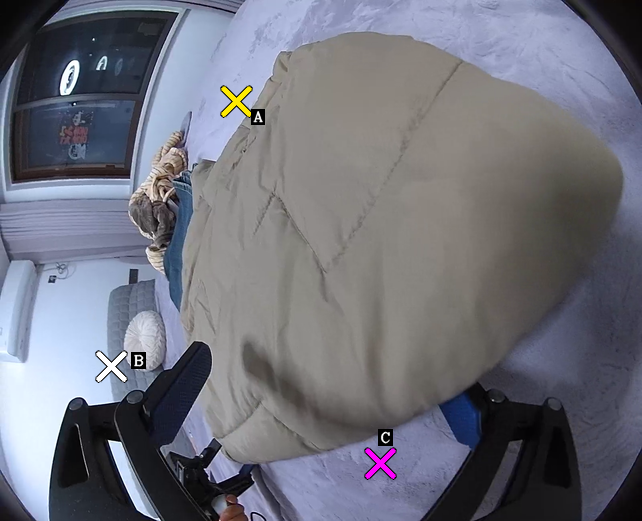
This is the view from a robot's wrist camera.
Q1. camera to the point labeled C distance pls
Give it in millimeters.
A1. 119 millimetres

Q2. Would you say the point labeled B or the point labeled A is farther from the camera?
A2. the point labeled B

